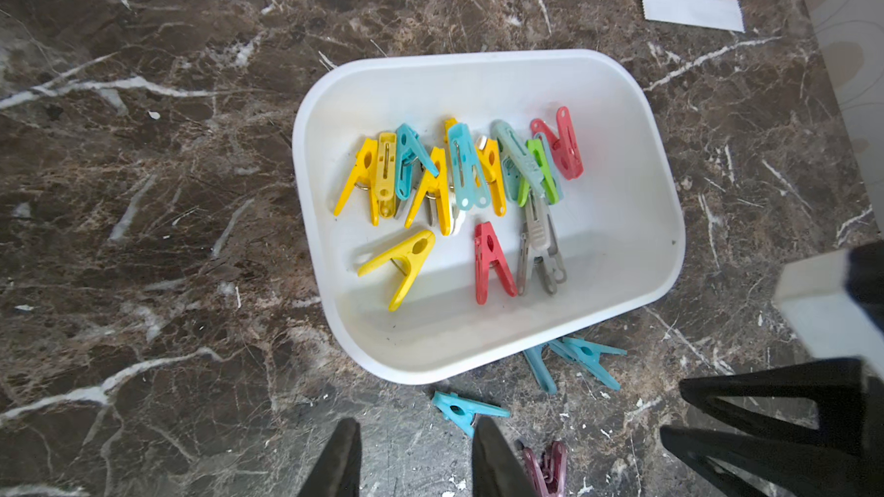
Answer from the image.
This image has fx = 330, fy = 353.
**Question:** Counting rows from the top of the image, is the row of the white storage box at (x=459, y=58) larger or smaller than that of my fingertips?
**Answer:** smaller

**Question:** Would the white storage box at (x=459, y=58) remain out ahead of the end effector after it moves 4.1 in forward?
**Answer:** yes

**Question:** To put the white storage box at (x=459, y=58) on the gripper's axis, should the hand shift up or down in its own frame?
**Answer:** up

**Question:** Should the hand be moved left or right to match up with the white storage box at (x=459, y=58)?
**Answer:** right

